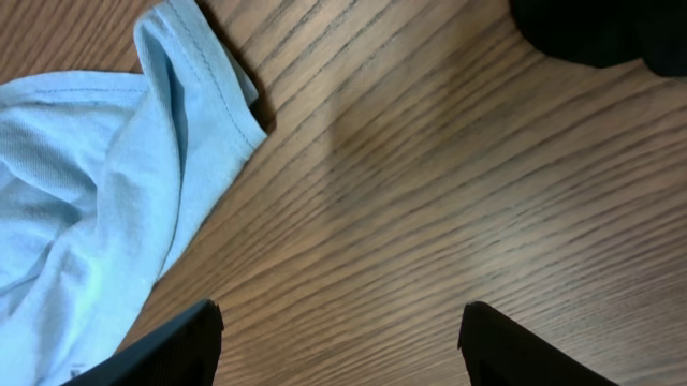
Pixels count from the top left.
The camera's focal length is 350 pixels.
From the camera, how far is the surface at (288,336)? 0.221 metres
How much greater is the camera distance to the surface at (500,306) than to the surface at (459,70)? 0.043 metres
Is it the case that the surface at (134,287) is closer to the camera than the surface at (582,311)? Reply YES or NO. NO
